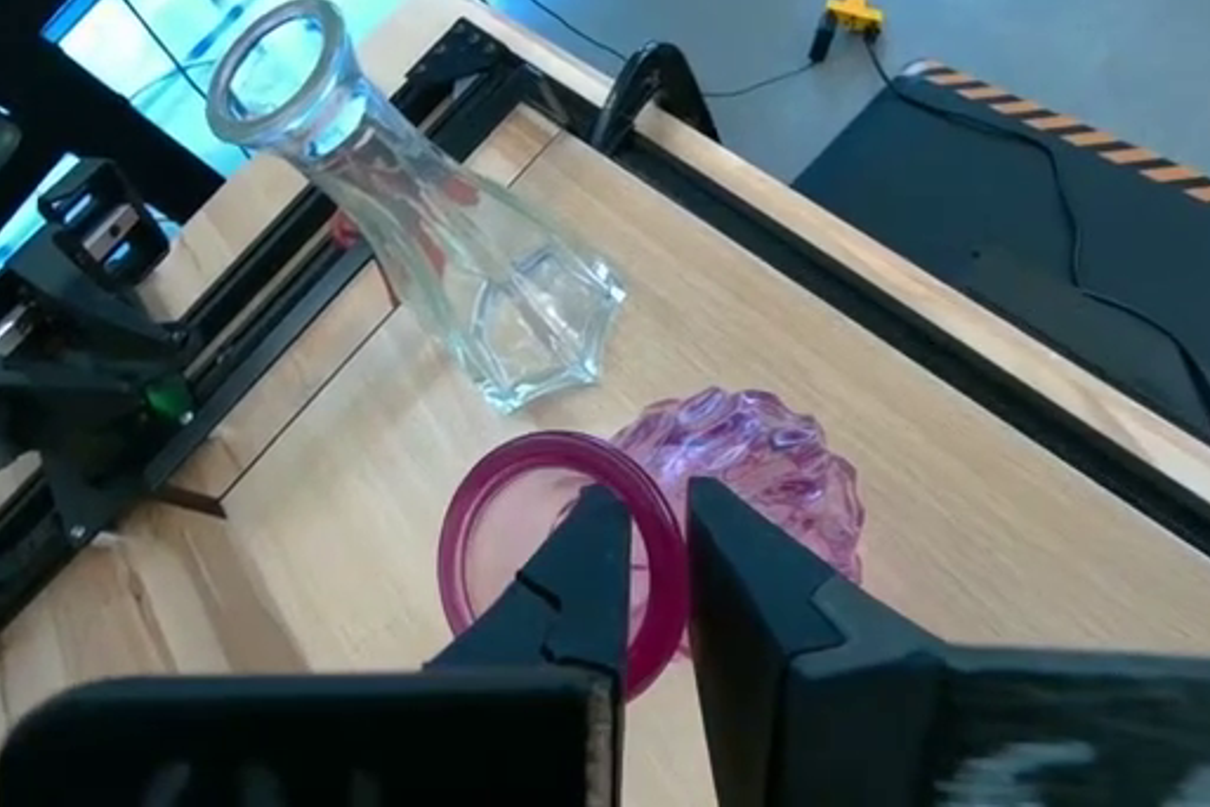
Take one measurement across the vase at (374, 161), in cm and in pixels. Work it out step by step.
Actual size: about 13.6 cm
Opposite edges: (244, 33), (595, 379)
Size in pixels = sqrt((595 - 244)^2 + (379 - 33)^2) = 493 px
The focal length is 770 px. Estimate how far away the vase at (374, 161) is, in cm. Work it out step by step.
Depth = focal length * actual size / size in pixels = 770 * 13.6 / 493 = 21.2 cm
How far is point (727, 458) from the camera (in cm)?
14.6
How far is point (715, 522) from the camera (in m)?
0.09
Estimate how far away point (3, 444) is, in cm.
30.8
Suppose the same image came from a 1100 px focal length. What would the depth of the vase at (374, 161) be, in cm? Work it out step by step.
Depth = focal length * actual size / size in pixels = 1100 * 13.6 / 493 = 30.3 cm
